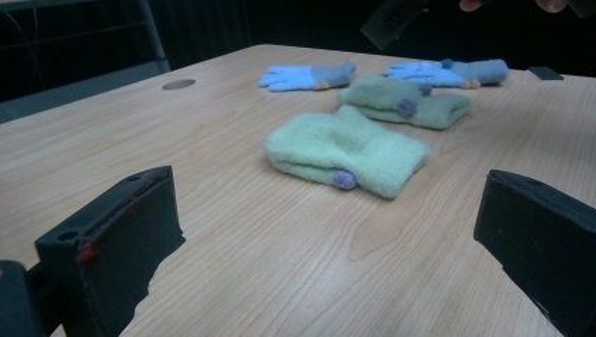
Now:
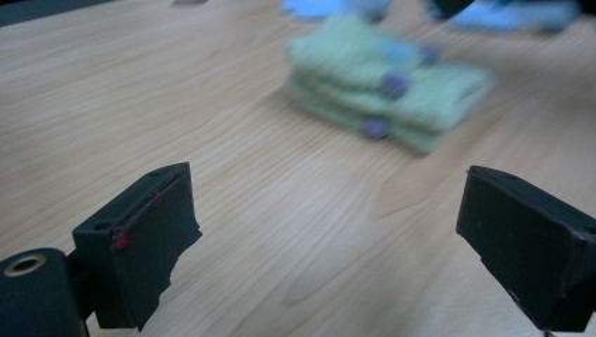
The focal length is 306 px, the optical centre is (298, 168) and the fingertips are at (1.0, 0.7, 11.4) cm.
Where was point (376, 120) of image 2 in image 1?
[344, 172]
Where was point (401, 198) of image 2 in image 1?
[372, 241]
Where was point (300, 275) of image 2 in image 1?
[283, 322]
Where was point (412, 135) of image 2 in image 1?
[377, 183]
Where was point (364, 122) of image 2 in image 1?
[335, 176]
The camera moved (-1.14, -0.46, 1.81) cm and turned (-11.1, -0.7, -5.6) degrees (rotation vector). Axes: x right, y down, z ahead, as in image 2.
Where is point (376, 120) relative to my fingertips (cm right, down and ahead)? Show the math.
Match in image 1: (344, 172)
Lens distortion: small
With the camera's turn undone = (344, 172) rotated by (11.1, 0.7, 5.6) degrees = (351, 117)
Shift in x = 351 - 376 = -25 px
Pixels from centre = 351 - 298 = 53 px
Depth = (focal length · move right - pixels from centre · move ahead) / shift = (306 · (-1.14) - 53 · 1.81) / (-25) = (-348.84 - 95.93) / (-25) = -444.77 / (-25) = 17.8 cm
Right of the camera = (x - centre x) · depth / focal length = (376 - 298) · 17.8 / 306 = 4.5 cm
Down from the camera = (y - centre y) · depth / focal length = (120 - 168) · 17.8 / 306 = -2.8 cm
Offset = (right, down, depth) - fingertips = (4.5, -2.8, 17.8) - (1.0, 0.7, 11.4) = (3.5, -3.5, 6.4) cm
Between the fingers? no
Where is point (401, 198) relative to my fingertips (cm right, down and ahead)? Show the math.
Match in image 1: (372, 241)
Lens distortion: small
With the camera's turn undone = (372, 241) rotated by (11.1, 0.7, 5.6) degrees = (369, 187)
Shift in x = 369 - 401 = -32 px
Pixels from centre = 369 - 298 = 71 px
Depth = (focal length · move right - pixels from centre · move ahead) / shift = (306 · (-1.14) - 71 · 1.81) / (-32) = (-348.84 - 128.51) / (-32) = -477.35 / (-32) = 14.9 cm
Right of the camera = (x - centre x) · depth / focal length = (401 - 298) · 14.9 / 306 = 5.0 cm
Down from the camera = (y - centre y) · depth / focal length = (198 - 168) · 14.9 / 306 = 1.5 cm
Offset = (right, down, depth) - fingertips = (5.0, 1.5, 14.9) - (1.0, 0.7, 11.4) = (4.0, 0.8, 3.5) cm
Between the fingers? no
